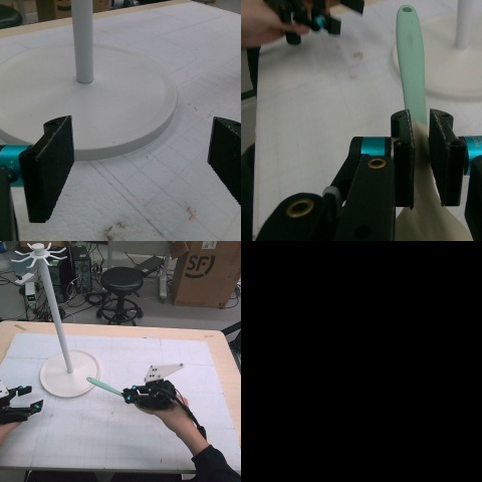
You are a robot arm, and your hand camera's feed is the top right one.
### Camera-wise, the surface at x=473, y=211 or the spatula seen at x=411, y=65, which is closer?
the surface at x=473, y=211

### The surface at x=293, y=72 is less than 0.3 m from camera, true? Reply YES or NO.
NO

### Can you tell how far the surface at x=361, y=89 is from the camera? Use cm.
approximately 31.4 cm

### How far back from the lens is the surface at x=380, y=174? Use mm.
approximately 62 mm

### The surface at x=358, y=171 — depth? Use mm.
approximately 65 mm

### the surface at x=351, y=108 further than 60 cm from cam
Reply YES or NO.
NO

